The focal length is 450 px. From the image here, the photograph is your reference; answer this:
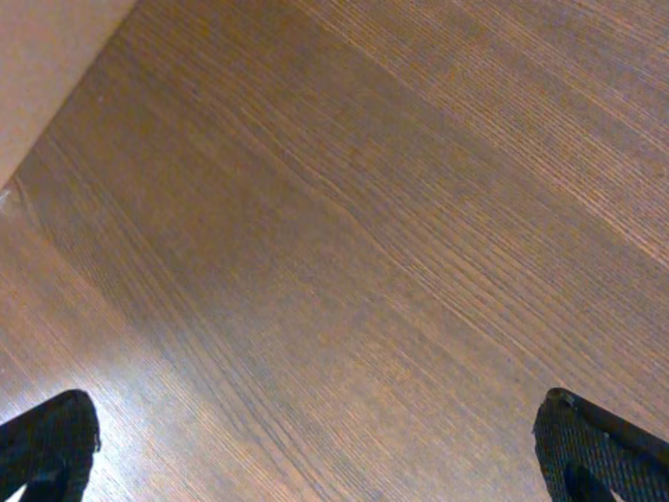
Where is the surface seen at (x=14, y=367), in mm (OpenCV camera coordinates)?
(-279, 101, 383)

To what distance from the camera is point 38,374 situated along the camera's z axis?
1.237 ft

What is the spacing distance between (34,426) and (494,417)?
0.944 feet

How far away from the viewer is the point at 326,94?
1.130ft

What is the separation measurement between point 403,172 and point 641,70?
6.61 inches

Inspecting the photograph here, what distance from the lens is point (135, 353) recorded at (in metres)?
0.36

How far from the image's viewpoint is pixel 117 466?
0.35m

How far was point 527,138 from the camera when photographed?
31.2 centimetres

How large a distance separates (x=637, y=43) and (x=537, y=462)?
0.930 ft

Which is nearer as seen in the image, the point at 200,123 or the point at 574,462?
the point at 574,462

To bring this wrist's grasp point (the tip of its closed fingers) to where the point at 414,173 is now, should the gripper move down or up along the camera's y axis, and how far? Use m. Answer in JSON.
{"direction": "up", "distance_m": 0.089}

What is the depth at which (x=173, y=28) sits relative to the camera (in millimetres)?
378

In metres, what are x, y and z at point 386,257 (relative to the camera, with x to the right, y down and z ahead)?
(0.037, 0.005, 0.325)

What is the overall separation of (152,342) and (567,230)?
0.32m

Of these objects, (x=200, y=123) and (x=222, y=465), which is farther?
(x=200, y=123)

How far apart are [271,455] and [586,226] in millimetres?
271

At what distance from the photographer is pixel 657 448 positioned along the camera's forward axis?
6.8 centimetres

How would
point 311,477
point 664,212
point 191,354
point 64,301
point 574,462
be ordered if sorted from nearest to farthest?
point 574,462 < point 664,212 < point 311,477 < point 191,354 < point 64,301

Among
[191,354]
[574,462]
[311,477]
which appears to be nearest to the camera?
[574,462]

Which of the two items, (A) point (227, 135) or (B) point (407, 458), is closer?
(B) point (407, 458)

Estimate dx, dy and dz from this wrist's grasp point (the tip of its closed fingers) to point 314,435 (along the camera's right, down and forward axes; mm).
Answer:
(-11, 99, 230)

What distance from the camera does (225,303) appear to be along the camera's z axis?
13.66 inches

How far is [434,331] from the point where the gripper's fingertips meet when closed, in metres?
0.23

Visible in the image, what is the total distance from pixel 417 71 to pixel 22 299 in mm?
380

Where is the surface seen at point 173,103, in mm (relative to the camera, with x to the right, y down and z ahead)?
(-134, -122, 371)

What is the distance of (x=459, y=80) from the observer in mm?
325

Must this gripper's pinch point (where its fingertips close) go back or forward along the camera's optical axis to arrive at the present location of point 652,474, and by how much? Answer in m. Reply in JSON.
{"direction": "back", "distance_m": 0.030}
